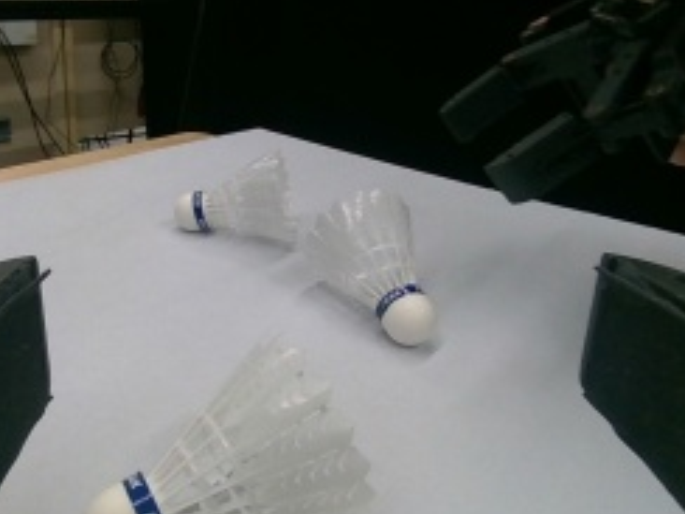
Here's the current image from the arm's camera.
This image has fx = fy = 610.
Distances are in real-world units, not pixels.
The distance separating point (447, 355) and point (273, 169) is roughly 16 centimeters.
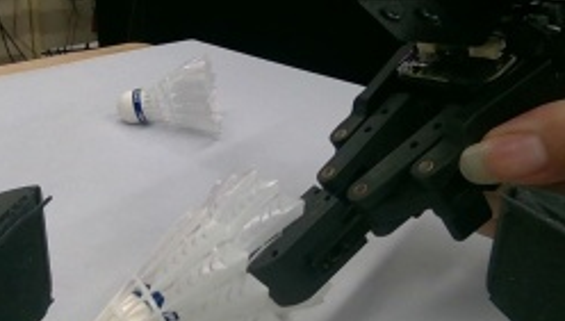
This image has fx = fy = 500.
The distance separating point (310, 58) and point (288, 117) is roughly 89 centimeters.
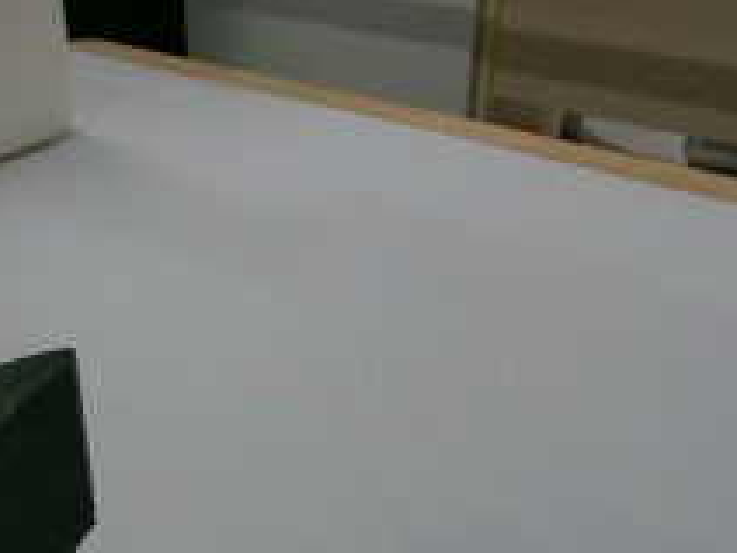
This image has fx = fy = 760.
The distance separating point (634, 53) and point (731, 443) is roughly 131 centimeters.
